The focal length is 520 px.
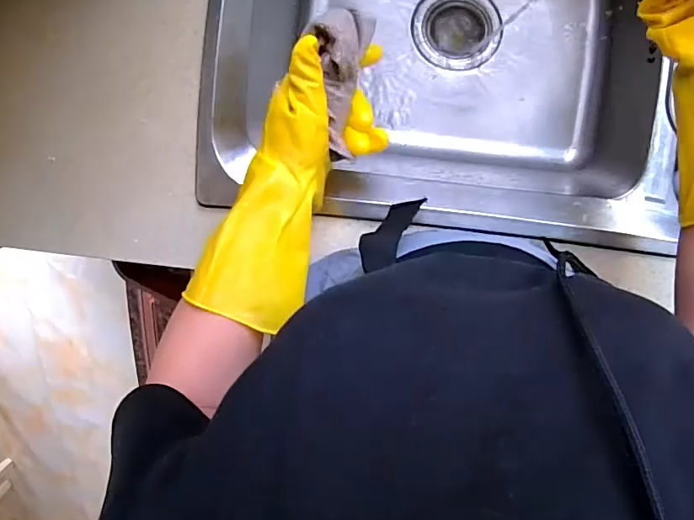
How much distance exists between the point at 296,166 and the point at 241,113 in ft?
0.462

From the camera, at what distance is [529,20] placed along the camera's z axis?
0.585 metres

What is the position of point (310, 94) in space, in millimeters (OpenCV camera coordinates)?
(-31, -128, 389)

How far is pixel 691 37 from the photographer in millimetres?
286

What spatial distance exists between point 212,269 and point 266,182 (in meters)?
0.076

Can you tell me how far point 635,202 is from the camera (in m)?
0.455

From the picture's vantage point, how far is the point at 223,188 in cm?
49.5

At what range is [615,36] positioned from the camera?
1.776ft

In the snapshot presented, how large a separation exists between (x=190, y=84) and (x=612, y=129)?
1.625 feet

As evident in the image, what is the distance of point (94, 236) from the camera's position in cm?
55.5

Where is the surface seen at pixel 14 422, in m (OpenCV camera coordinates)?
(-1.460, 0.661, 1.821)

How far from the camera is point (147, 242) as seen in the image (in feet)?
1.758

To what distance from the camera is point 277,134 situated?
0.393m

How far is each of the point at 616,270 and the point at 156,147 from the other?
475 millimetres

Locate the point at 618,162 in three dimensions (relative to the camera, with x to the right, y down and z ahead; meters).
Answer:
(0.337, -0.128, 0.583)

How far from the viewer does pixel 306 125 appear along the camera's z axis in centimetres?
38.7
